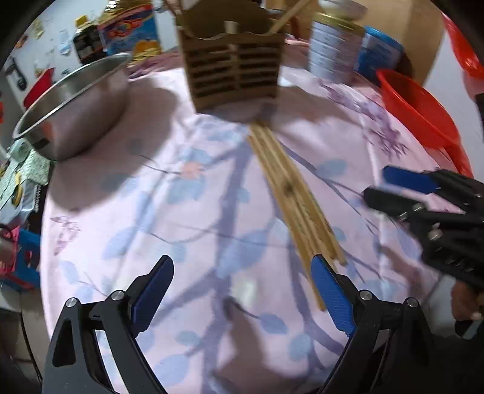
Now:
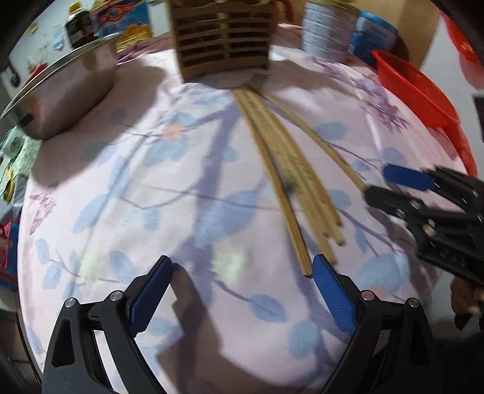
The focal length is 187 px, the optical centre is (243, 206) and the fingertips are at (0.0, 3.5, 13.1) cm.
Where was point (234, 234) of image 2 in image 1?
[248, 267]
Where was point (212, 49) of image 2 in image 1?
[223, 80]
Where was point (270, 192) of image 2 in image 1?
[278, 230]
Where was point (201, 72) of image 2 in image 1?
[213, 103]
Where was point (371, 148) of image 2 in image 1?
[369, 181]
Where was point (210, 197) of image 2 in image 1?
[228, 236]
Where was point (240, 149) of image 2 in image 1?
[252, 191]
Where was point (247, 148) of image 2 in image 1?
[258, 189]
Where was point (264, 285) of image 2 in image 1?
[271, 307]
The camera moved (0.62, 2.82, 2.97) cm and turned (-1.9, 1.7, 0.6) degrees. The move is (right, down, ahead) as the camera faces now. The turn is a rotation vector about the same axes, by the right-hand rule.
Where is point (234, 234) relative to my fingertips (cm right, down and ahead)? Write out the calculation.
Same point in image 1: (248, 267)
Lens distortion: too large to triangulate
Depth ≈ 12.7 cm
Right of the camera = (x − centre x) × depth / focal length = (234 − 243) × 12.7 / 187 = -0.6 cm
Down from the camera = (y − centre y) × depth / focal length = (234 − 206) × 12.7 / 187 = 1.9 cm
Offset = (right, down, depth) − fingertips = (-0.6, 1.9, 12.7) − (0.0, 3.5, 13.1) = (-0.6, -1.6, -0.4) cm
Is that point where the fingertips would close? maybe
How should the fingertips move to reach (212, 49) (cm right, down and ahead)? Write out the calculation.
Same point in image 1: (223, 80)
Lens distortion: too large to triangulate
Depth ≈ 18.3 cm
Right of the camera ≈ -4.2 cm
Down from the camera ≈ -21.2 cm
Offset = (right, down, depth) − fingertips = (-4.2, -21.2, 18.3) − (0.0, 3.5, 13.1) = (-4.2, -24.7, 5.2) cm
Is that point where the fingertips would close? no
